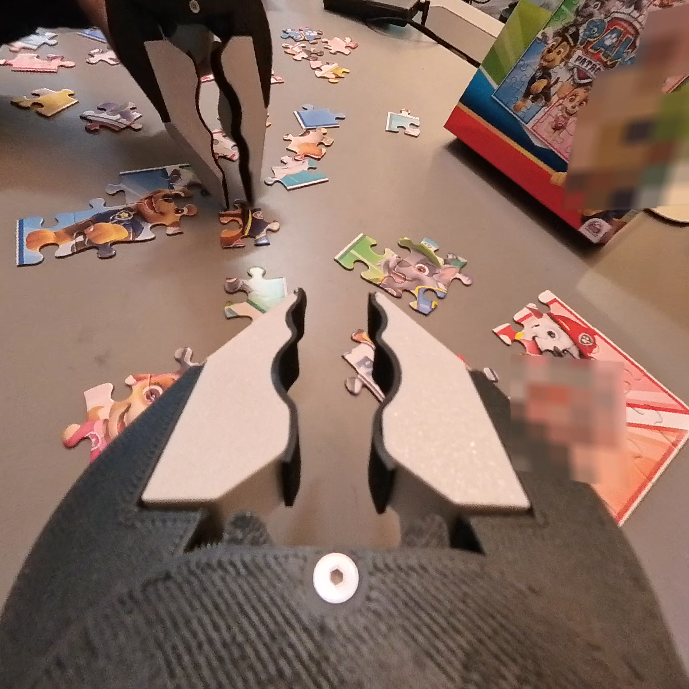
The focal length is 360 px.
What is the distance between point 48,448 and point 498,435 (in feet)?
0.65

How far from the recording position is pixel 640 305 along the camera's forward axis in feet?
0.91

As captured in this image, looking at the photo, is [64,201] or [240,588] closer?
[240,588]

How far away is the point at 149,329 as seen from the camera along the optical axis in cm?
21.1

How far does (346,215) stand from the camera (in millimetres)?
286

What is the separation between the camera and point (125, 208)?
254mm

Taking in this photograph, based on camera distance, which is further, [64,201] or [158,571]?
[64,201]

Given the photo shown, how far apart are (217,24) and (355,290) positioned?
0.18m

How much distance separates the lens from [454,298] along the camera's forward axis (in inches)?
10.09

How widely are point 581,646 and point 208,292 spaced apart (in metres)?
0.23

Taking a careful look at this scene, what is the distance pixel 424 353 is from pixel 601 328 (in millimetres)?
226

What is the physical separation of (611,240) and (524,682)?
367mm

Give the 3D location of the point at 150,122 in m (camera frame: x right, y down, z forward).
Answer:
(-0.175, -0.201, 0.311)

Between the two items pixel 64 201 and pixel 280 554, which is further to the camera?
pixel 64 201

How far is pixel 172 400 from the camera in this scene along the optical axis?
0.08 meters

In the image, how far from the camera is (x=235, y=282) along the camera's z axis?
0.23 m

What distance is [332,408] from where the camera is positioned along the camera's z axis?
0.20 meters

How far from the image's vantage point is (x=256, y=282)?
23.8 cm

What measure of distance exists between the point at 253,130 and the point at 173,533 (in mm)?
262

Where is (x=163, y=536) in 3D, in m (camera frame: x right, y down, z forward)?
(-0.029, 0.030, 0.059)

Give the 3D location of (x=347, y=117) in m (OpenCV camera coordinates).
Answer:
(0.002, -0.237, 0.361)
